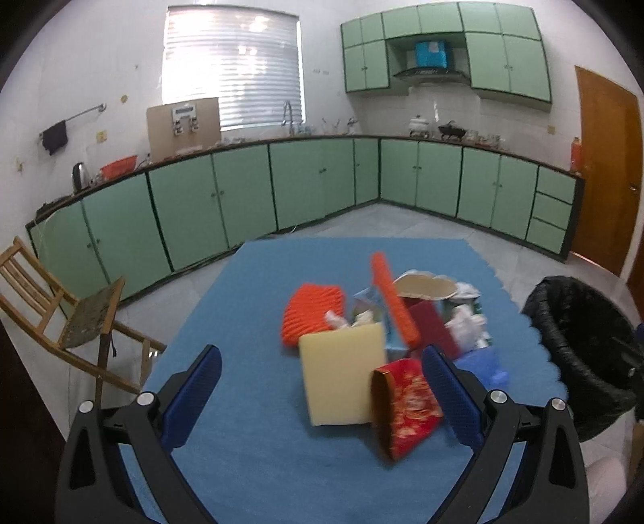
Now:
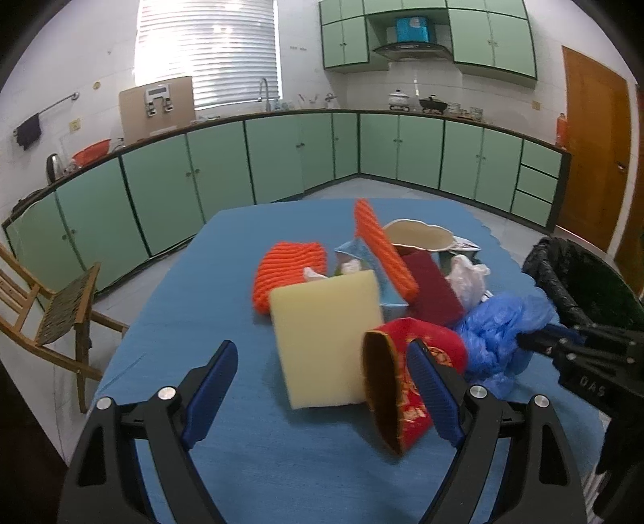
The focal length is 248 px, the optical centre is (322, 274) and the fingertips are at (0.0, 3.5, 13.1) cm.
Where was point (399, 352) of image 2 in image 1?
[397, 385]
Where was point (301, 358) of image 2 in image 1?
[322, 388]
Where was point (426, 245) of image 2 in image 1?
[431, 294]
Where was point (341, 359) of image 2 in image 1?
[353, 390]
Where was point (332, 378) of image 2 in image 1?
[345, 404]
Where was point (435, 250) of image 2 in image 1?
[439, 299]
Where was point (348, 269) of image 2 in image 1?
[362, 319]
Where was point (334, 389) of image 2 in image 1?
[346, 412]
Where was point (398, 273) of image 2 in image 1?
[403, 322]
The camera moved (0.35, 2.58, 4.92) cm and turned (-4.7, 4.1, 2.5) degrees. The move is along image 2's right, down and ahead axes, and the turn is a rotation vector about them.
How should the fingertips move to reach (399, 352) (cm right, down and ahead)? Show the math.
Match in image 1: (397, 385)
Lens distortion: too large to triangulate
Depth by eye ≈ 13.2 cm
Right of the camera ≈ 4.4 cm
Down from the camera ≈ 4.4 cm
Offset = (right, down, depth) − fingertips = (4.4, 4.4, 13.2) − (0.0, 3.5, 13.1) = (4.4, 0.9, 0.1) cm
Would closing now pinch that exact spot? maybe
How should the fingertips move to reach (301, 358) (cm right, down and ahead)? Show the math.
Match in image 1: (322, 388)
Lens distortion: small
With the camera's turn undone = (322, 388) rotated by (4.7, -4.1, -2.5) degrees = (309, 365)
Parallax in x = 309 − 301 = 8 px, too small to triangulate
Depth by eye ≈ 15.1 cm
Right of the camera ≈ -1.3 cm
Down from the camera ≈ 5.3 cm
Offset = (right, down, depth) − fingertips = (-1.3, 5.3, 15.1) − (0.0, 3.5, 13.1) = (-1.3, 1.8, 2.0) cm
Would closing now pinch that exact spot? no
